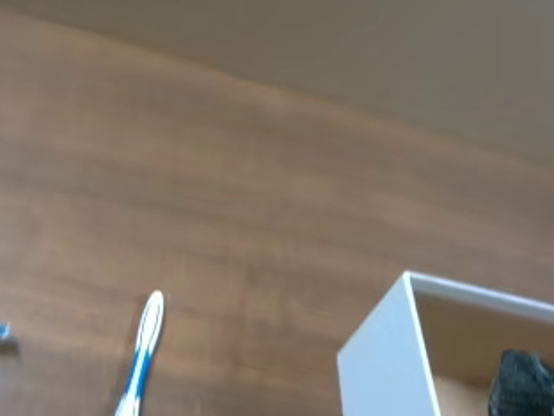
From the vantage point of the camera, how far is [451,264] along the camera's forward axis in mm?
556

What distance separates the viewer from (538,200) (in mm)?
687

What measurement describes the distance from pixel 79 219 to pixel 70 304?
78mm

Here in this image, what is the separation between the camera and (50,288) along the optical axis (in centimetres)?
38.6

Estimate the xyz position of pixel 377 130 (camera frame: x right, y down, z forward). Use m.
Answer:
(0.113, -0.089, 0.672)

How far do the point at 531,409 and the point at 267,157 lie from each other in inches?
19.24

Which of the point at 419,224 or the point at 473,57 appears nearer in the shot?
the point at 419,224

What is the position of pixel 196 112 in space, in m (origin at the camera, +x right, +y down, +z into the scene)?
(-0.083, -0.097, 0.577)

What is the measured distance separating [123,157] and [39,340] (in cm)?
19.1

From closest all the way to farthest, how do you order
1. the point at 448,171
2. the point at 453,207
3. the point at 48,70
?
1. the point at 48,70
2. the point at 453,207
3. the point at 448,171

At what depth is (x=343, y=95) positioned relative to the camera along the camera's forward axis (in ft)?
2.206

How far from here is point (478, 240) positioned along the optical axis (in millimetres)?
594

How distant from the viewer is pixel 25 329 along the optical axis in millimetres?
360

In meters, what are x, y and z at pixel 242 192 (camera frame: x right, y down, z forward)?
(-0.033, -0.014, 0.522)

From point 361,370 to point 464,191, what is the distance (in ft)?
1.047

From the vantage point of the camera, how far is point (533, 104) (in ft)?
2.234

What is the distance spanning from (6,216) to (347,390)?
0.274m

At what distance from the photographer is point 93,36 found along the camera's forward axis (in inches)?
23.98

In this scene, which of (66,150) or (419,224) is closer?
(66,150)

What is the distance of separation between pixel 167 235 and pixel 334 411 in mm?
178

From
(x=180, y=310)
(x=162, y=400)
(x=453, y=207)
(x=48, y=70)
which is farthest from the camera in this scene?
(x=453, y=207)

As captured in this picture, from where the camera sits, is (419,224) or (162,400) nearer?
(162,400)

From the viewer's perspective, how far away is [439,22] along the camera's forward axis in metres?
0.607
